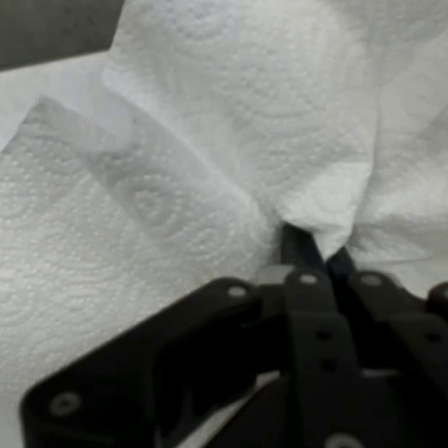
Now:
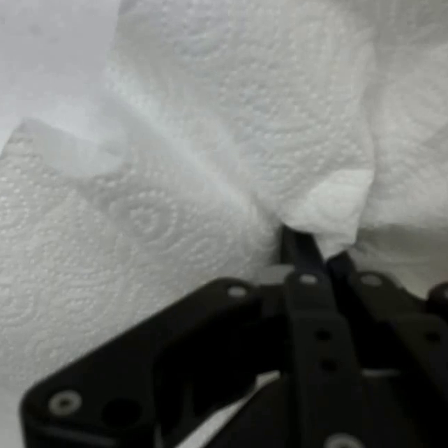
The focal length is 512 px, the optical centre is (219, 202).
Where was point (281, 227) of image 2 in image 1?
moved
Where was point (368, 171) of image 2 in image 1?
moved
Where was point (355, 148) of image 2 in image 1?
moved
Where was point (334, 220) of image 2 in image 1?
moved
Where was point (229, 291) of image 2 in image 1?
on the gripper
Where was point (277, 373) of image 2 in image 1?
on the gripper
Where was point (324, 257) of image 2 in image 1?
on the gripper
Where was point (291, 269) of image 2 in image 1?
on the gripper
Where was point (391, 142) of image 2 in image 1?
moved
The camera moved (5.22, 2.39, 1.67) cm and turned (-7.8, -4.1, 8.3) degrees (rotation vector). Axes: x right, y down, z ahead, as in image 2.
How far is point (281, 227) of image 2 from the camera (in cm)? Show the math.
In image 1: it moved, so can't triangulate
Estimated depth ≈ 15.8 cm
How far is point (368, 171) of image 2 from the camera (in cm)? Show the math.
In image 1: it moved, so can't triangulate
Estimated depth ≈ 14.4 cm
